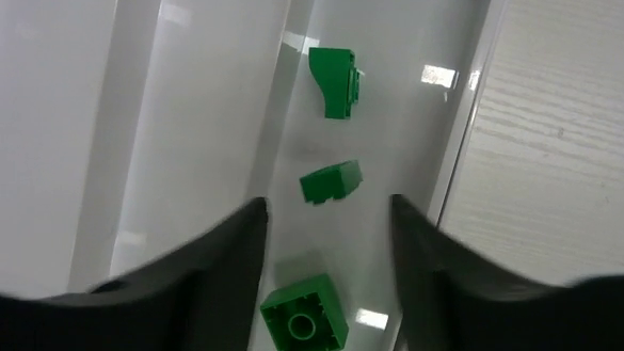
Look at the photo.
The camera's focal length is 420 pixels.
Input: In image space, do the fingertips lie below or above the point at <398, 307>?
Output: The fingertips appear above the point at <398, 307> in the picture.
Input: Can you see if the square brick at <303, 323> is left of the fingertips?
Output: yes
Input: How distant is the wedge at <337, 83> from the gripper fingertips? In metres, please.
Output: Looks like 0.065 m.
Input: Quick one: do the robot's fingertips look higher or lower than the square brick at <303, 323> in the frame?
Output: The robot's fingertips are higher in the frame.
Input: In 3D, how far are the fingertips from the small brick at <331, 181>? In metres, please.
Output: Distance is 0.014 m.
